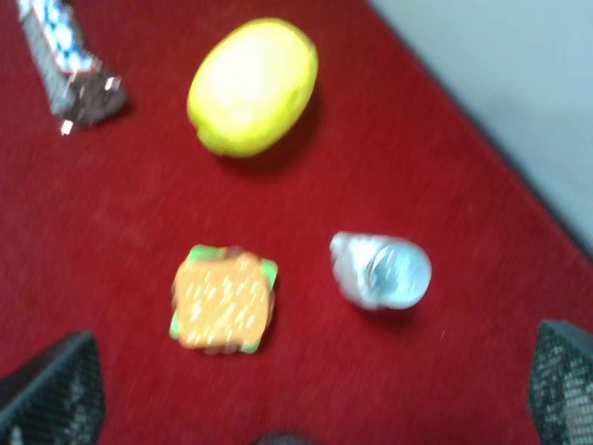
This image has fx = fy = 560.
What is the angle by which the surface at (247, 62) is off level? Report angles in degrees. ~23°.
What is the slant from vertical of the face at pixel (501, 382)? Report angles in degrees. ~90°.
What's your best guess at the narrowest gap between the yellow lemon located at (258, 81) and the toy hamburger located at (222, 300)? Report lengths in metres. ~0.054 m.
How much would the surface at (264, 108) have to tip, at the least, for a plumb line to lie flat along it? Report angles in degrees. ~68°.
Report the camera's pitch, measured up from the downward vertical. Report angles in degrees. ~10°.
